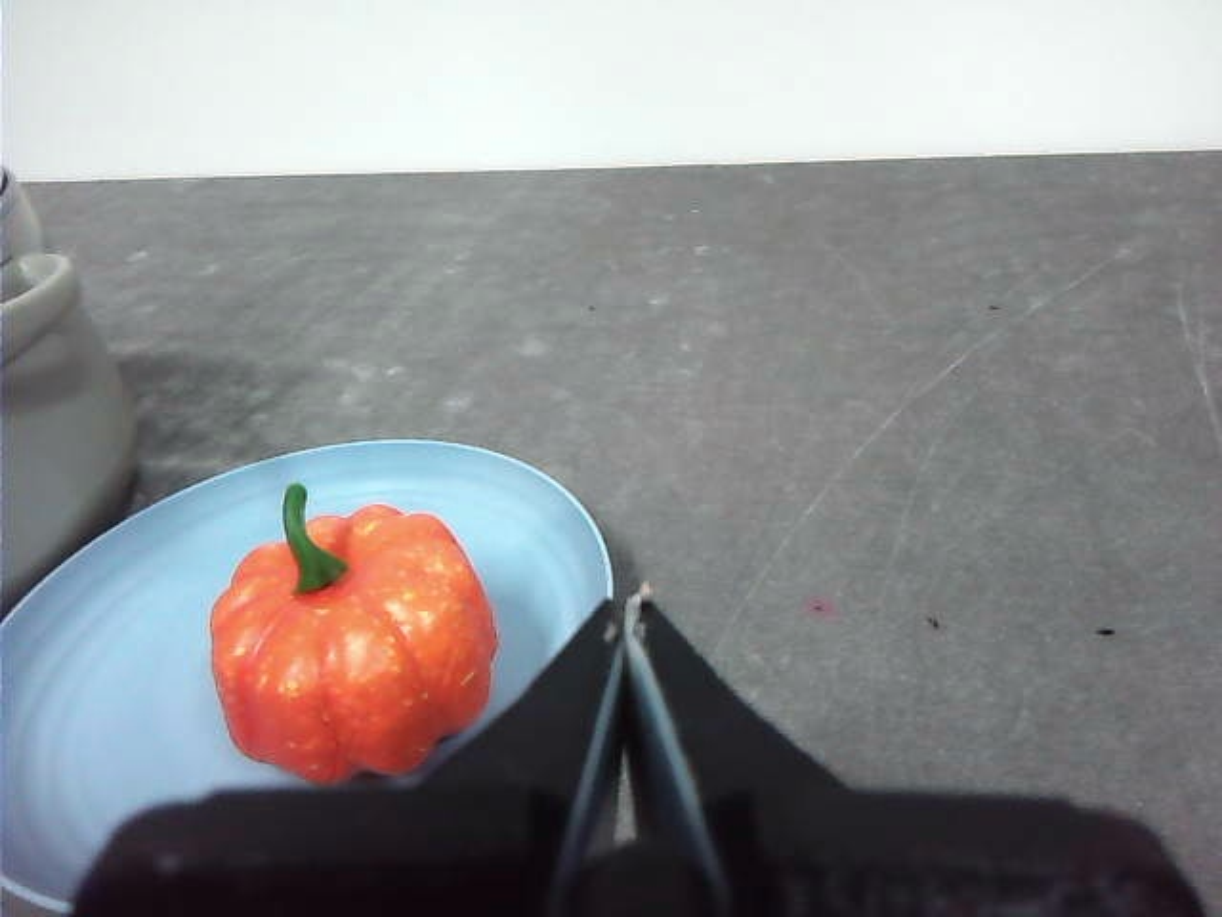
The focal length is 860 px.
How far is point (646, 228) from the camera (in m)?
0.61
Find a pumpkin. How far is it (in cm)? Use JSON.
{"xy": [354, 640], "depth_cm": 22.2}
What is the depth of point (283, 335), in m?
0.51
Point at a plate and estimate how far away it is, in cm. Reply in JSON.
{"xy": [115, 633], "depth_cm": 30.1}
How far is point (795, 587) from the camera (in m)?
0.30
